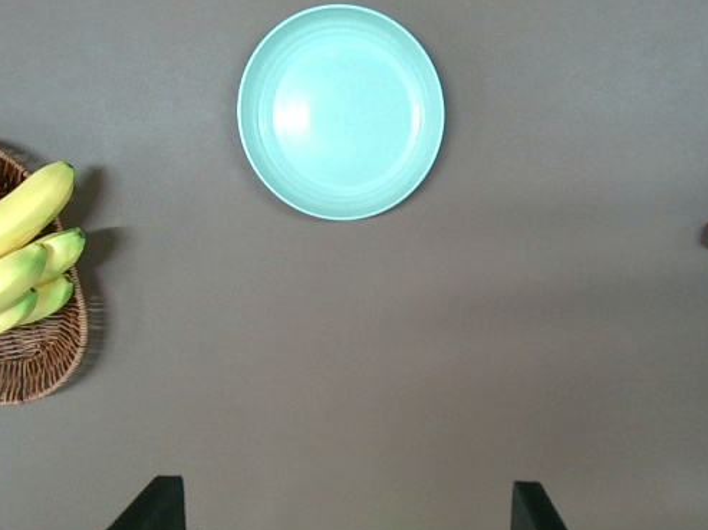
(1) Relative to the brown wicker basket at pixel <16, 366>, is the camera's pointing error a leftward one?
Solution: no
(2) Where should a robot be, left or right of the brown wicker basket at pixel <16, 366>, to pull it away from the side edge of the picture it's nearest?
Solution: right
